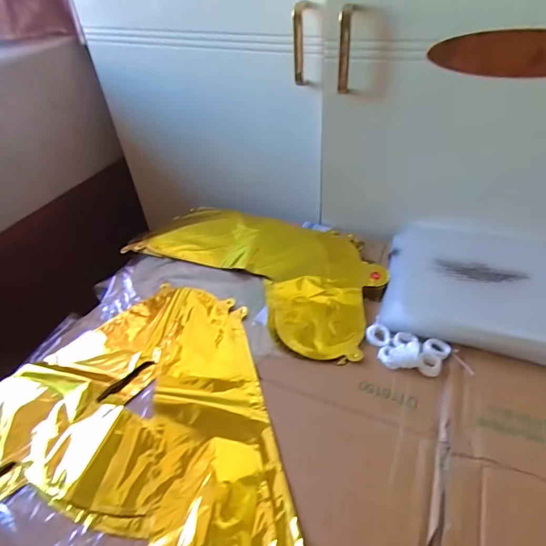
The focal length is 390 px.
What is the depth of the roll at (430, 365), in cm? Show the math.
Edge pixels: (418, 365), (442, 365)
True size ≈ 2.8 cm
Apparent size = 442 - 418 = 24 px
Depth = focal length · true size / apparent size = 390 · 2.8 / 24 = 45.5 cm
